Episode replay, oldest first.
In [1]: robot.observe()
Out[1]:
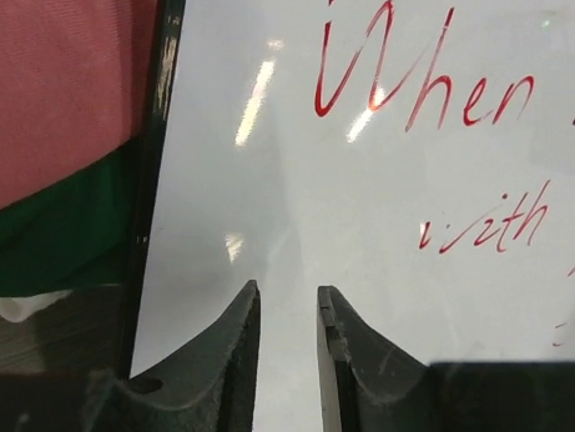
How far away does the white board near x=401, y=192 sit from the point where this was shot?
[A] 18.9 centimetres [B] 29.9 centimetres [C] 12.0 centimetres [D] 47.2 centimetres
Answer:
A
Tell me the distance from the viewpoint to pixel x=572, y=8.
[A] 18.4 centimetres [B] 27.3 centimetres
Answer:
A
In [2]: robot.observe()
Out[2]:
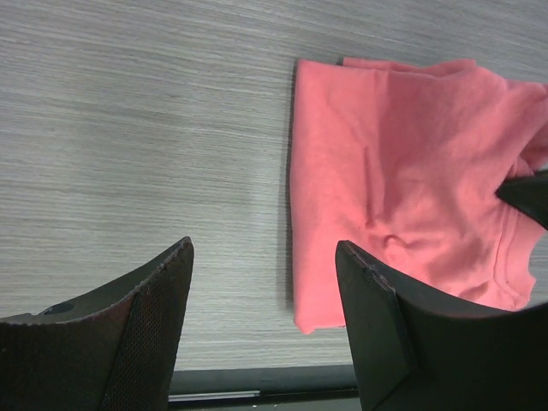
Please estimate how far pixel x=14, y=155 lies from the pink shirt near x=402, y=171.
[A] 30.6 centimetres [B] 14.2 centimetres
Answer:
A
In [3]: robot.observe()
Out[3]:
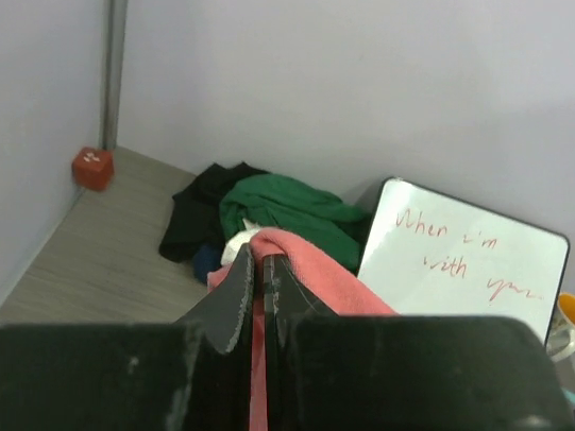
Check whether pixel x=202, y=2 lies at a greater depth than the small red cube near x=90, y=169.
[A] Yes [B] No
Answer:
B
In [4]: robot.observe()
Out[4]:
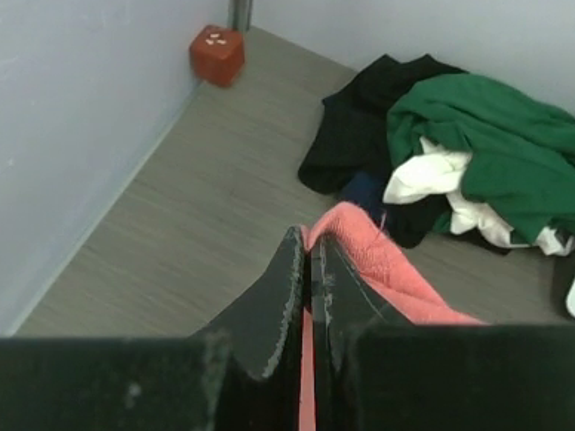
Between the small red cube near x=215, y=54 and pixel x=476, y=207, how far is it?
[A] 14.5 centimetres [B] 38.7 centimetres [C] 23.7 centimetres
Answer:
B
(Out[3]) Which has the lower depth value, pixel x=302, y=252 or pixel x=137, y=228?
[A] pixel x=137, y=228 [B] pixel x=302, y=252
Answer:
B
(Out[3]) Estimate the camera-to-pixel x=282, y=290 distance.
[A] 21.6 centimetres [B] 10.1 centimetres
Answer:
B
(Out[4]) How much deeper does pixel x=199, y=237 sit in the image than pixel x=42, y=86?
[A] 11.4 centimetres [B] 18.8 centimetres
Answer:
B
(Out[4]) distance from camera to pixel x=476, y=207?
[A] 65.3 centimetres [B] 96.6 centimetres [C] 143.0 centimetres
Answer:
A
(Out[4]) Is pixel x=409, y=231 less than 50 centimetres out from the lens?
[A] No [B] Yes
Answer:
A
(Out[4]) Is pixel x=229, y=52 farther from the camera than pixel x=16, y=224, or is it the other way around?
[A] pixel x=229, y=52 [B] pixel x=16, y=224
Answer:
A
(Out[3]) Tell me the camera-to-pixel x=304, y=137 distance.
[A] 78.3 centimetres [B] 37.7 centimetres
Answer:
A
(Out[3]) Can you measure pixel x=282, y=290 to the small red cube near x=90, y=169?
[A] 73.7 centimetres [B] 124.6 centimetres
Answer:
A
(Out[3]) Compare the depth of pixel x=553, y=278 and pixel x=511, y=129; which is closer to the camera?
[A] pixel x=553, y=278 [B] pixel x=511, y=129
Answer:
B
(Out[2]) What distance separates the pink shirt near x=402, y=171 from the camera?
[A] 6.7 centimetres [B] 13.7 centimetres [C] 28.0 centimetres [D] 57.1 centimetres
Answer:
C
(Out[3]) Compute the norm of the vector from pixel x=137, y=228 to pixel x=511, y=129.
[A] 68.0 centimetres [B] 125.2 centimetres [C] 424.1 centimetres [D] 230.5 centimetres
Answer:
A
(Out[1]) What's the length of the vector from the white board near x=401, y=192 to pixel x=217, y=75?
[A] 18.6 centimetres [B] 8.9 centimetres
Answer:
B
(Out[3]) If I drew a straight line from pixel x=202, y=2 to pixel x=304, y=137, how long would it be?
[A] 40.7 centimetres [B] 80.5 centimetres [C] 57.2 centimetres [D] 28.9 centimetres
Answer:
D
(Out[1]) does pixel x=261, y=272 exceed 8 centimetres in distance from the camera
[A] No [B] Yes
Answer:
B
